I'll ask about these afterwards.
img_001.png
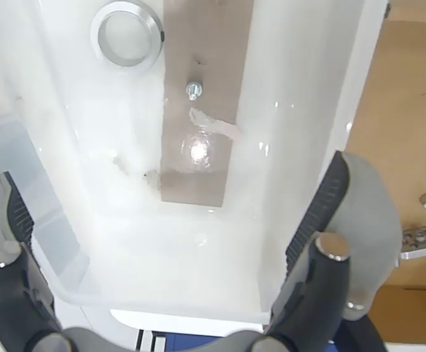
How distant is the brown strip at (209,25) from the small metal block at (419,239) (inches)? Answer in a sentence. The distance is about 11.0 inches.
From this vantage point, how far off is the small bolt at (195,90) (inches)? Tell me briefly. About 9.0 inches.
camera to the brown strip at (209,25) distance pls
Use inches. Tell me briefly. Roughly 8.0 inches from the viewpoint.
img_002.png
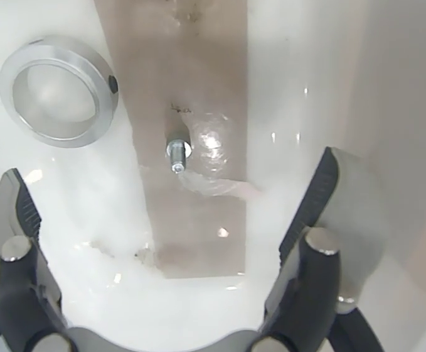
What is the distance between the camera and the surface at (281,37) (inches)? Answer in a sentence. Its depth is about 5.1 inches.
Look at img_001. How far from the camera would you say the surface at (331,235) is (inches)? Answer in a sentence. Its depth is about 3.5 inches.
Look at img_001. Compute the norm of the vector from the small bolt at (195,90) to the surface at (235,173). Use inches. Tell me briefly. About 3.7 inches apart.
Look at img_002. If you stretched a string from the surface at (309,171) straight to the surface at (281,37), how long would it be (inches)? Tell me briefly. ~3.1 inches
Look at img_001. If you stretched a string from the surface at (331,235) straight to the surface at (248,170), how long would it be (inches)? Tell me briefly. Close to 7.8 inches.
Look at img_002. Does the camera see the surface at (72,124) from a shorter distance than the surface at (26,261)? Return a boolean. false
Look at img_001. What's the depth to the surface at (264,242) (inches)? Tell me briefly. Depth: 13.5 inches.
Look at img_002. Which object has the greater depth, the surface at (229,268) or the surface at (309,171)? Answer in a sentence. The surface at (229,268) is further away.
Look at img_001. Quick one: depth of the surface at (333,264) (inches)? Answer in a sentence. I'd say 3.3 inches.
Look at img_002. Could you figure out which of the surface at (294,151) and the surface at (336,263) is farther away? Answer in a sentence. The farther one is the surface at (294,151).
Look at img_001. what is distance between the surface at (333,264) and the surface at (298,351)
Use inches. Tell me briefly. Somewhere around 1.0 inches.
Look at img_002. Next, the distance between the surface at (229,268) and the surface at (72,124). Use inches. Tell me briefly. Roughly 6.3 inches in a straight line.
